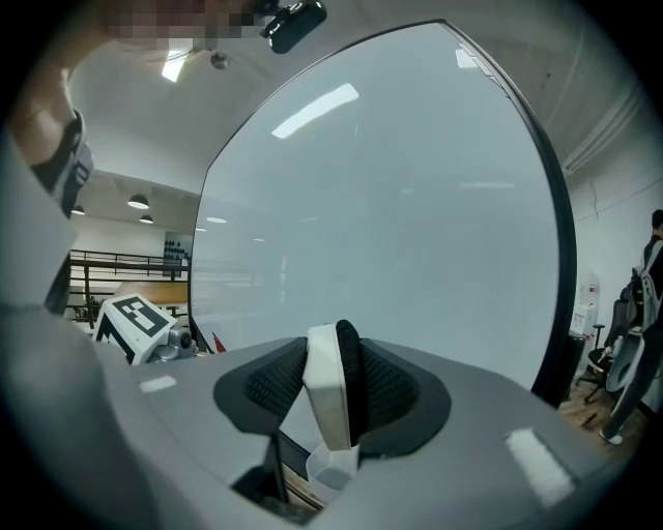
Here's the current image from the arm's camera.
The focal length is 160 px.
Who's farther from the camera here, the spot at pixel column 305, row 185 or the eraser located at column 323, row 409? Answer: spot at pixel column 305, row 185
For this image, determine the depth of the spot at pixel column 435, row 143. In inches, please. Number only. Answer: 4.4
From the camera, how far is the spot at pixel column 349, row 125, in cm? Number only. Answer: 17.1
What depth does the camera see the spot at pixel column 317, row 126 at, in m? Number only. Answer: 0.205
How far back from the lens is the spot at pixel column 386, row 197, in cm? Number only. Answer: 14.3
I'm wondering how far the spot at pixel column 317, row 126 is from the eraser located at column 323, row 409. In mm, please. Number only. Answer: 341
